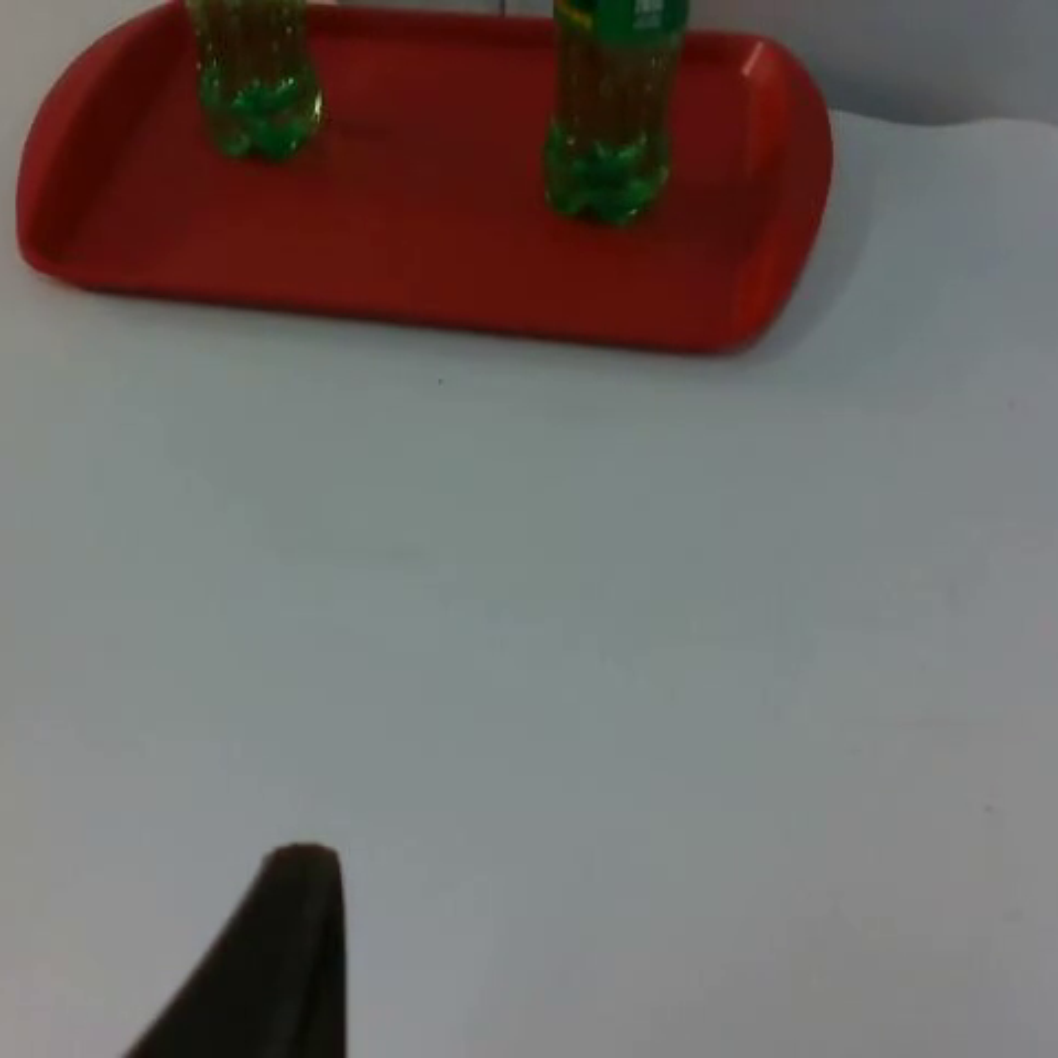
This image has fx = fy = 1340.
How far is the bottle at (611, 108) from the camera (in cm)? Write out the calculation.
True span ≈ 4.9 cm
Edge pixels: (557, 105), (667, 113)
Span in the image = √((667 - 557)² + (113 - 105)²) = 110 px
Distance from the camera = focal length · true span / span in the image = 1340 · 4.9 / 110 = 59.7 cm
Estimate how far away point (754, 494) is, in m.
0.533
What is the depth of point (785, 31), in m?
0.722
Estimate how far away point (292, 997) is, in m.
0.086
